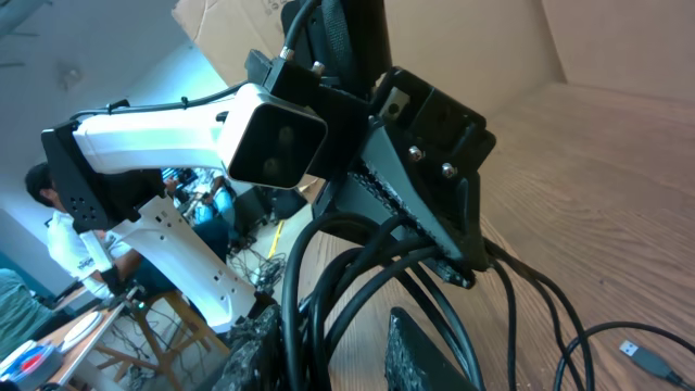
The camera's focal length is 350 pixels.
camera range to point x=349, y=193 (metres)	0.18
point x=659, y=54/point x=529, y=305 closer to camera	point x=529, y=305
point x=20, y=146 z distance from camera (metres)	3.69
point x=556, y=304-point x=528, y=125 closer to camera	point x=556, y=304
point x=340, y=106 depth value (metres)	0.18
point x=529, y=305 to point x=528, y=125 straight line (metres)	0.53
